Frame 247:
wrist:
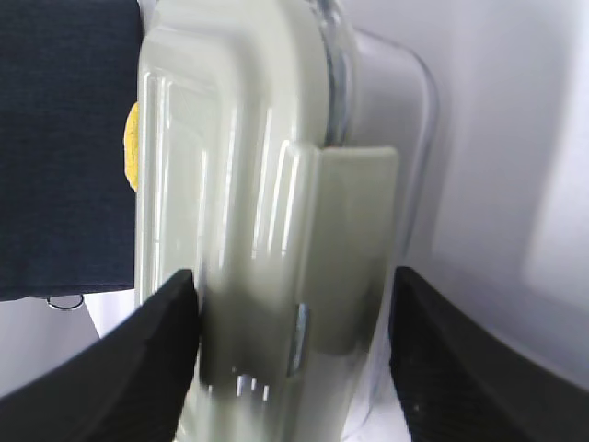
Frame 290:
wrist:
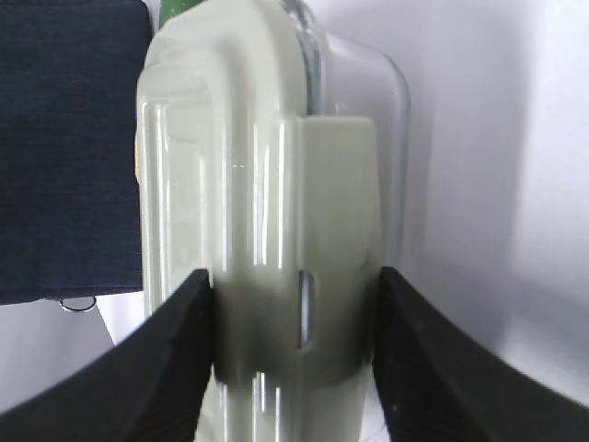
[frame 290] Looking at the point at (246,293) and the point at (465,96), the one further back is the point at (465,96).
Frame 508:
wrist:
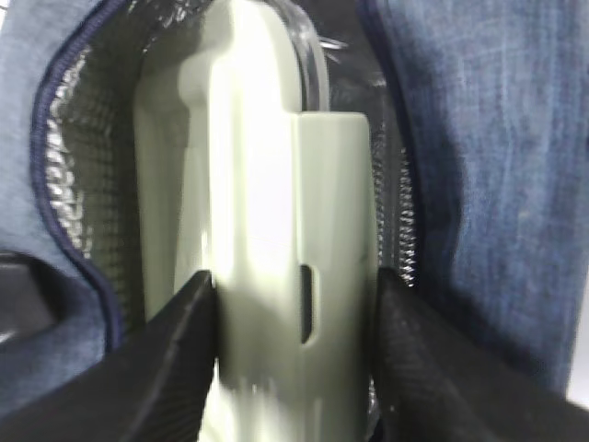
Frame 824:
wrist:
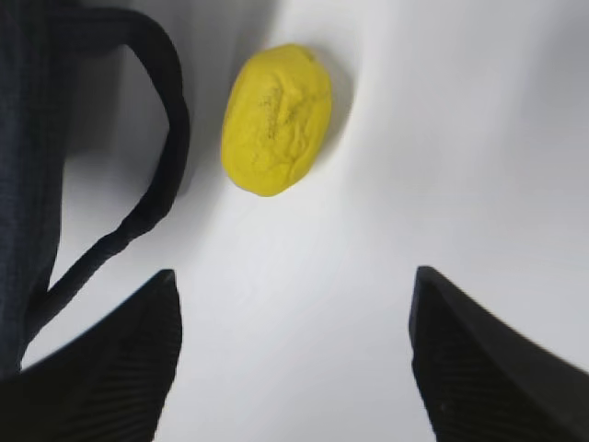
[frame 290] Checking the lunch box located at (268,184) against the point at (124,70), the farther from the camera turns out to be the point at (124,70).
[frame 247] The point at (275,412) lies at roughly 9.6cm from the camera.
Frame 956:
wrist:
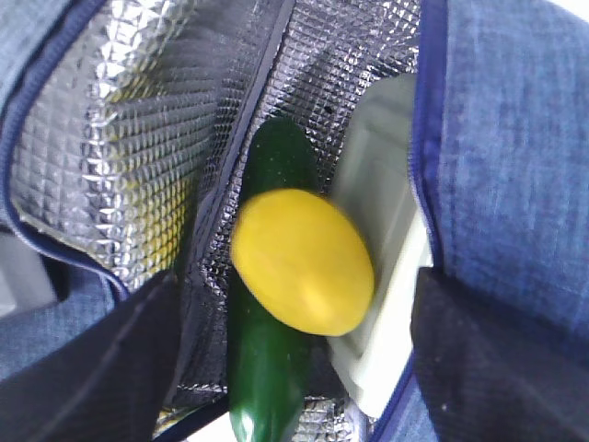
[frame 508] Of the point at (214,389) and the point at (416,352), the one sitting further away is the point at (214,389).
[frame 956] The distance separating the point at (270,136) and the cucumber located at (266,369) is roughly 11.4cm.
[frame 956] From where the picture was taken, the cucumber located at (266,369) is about 18.4cm away.
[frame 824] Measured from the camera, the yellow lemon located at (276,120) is 18.5cm away.
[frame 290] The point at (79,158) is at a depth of 32.9cm.
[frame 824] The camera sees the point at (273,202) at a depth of 24.1cm.
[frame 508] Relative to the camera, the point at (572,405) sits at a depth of 6.3cm.
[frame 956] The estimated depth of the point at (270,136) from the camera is 23.4cm.
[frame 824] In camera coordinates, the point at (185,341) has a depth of 28.3cm.
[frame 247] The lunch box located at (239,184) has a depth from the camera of 9.0cm.
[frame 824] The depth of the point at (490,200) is 21.2cm.
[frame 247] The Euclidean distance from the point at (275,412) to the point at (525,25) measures 9.9cm.
